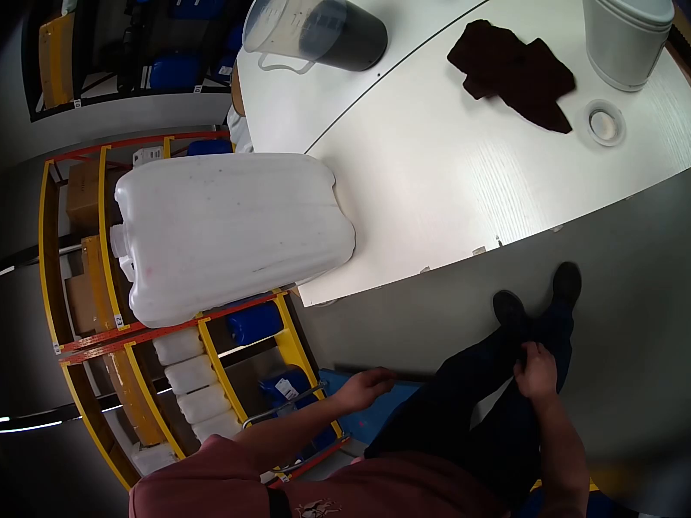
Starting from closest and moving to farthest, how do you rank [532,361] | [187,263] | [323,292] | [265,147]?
1. [187,263]
2. [532,361]
3. [323,292]
4. [265,147]

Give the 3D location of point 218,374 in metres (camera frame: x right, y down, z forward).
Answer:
(-0.973, 0.879, 1.725)

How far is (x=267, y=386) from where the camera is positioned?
1.985 m

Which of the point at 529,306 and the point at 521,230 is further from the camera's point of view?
the point at 529,306

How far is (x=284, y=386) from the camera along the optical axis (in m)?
1.963

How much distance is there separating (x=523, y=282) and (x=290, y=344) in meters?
1.891

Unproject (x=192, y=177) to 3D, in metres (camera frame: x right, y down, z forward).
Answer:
(-0.205, -0.107, 0.300)

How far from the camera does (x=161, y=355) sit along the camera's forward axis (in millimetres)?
1503

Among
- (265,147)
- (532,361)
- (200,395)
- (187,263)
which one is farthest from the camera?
(200,395)

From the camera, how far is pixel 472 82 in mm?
248

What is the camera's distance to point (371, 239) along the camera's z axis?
46.2 centimetres

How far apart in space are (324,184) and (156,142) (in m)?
2.488

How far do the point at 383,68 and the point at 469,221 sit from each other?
287mm

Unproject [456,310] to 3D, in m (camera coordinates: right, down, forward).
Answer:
(0.454, 0.216, 1.015)

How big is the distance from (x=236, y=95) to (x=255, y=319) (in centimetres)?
178.8

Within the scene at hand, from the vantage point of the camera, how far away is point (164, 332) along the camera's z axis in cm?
151.4

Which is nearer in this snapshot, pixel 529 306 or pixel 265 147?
pixel 265 147

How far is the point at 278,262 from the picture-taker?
0.352m

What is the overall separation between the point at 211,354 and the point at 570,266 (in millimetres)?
2158

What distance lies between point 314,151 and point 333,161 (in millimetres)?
63

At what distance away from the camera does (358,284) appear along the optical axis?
1.693 feet

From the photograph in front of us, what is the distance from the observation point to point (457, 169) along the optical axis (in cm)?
31.9

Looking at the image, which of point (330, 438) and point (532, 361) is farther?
point (330, 438)
